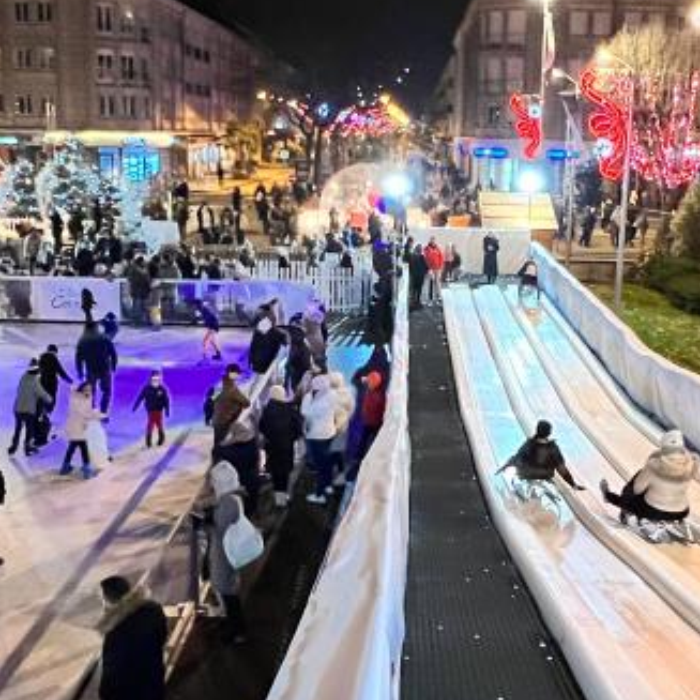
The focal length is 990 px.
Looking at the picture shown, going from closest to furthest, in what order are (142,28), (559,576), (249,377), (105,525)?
(559,576) < (105,525) < (249,377) < (142,28)

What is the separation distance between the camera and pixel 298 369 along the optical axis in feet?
44.7

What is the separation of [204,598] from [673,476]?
12.7 feet

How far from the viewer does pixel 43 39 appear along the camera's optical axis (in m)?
58.1

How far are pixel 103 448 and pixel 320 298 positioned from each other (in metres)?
9.79

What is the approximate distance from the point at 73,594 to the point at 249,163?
64.4 metres

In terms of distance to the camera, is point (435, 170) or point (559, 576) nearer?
point (559, 576)

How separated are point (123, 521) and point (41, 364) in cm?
370

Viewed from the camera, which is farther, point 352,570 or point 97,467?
point 97,467

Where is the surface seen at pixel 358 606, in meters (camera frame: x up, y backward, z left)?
(-1.14, -4.43, -0.04)

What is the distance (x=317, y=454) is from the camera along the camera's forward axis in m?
10.5

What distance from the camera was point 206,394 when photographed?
17.4 m

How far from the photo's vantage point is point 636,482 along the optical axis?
327 inches

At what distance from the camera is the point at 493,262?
2238 centimetres

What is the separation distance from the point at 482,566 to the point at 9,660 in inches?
163

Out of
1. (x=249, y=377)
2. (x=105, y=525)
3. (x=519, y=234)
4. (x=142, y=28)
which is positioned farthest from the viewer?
(x=142, y=28)

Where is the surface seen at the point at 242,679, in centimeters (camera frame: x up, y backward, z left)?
(-226, -695, 73)

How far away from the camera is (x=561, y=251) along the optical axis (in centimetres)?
3081

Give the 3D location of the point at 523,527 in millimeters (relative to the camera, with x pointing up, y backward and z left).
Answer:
(-1505, -8365, -1479)

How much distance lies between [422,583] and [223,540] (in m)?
1.48

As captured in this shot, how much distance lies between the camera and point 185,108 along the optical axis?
223 feet

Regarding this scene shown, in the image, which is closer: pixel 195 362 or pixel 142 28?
pixel 195 362

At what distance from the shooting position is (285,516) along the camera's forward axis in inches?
387
